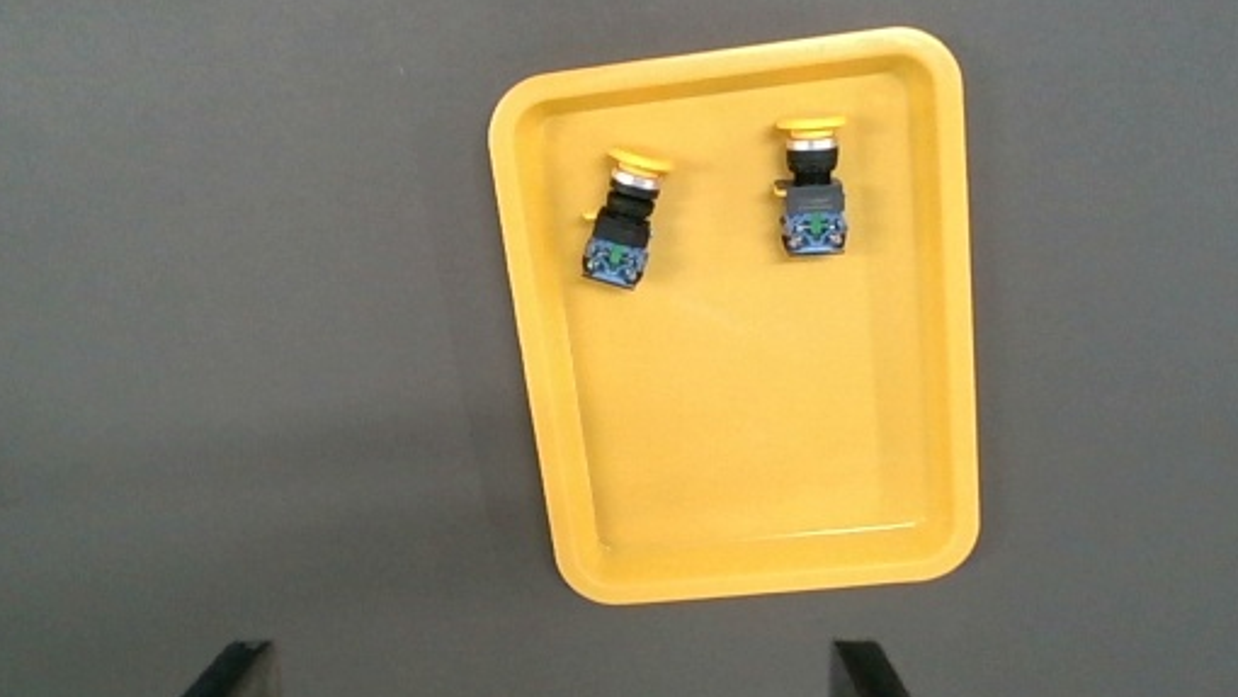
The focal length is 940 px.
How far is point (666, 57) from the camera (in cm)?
54.6
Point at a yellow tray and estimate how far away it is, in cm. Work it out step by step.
Position in the image: (756, 418)
Endpoints: (720, 51), (767, 591)
Apparent size = sqrt((767 - 720)^2 + (591 - 51)^2) = 542 px
Real size: about 33.2 cm
Distance = focal length * real size / apparent size = 940 * 33.2 / 542 = 57.6 cm
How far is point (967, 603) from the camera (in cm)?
61.6
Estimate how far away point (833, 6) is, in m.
0.531
